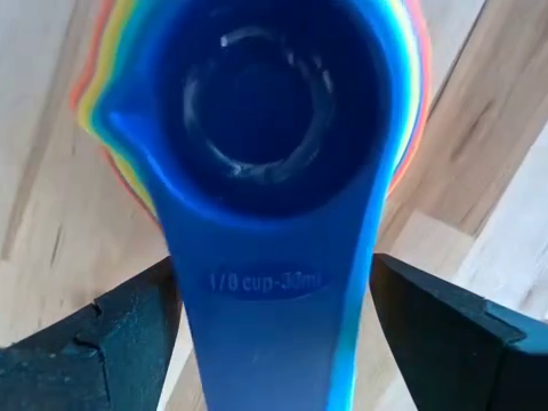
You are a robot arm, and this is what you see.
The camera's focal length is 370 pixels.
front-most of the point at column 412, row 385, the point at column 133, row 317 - the point at column 133, row 317
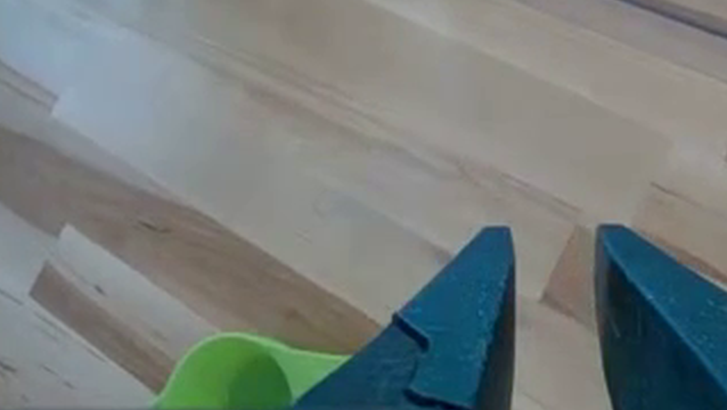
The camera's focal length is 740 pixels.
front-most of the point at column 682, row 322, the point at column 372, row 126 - the point at column 682, row 322
